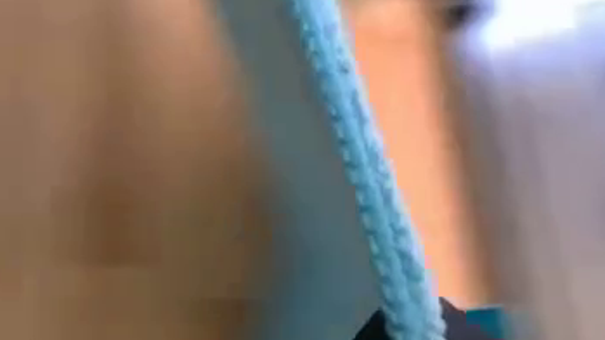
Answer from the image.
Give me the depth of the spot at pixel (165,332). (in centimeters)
35.8
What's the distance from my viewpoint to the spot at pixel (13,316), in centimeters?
31.7
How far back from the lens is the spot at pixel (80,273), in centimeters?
34.6
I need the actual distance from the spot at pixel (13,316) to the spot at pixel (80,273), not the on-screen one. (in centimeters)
4.3
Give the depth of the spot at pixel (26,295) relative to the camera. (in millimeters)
325
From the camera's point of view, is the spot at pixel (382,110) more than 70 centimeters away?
No.
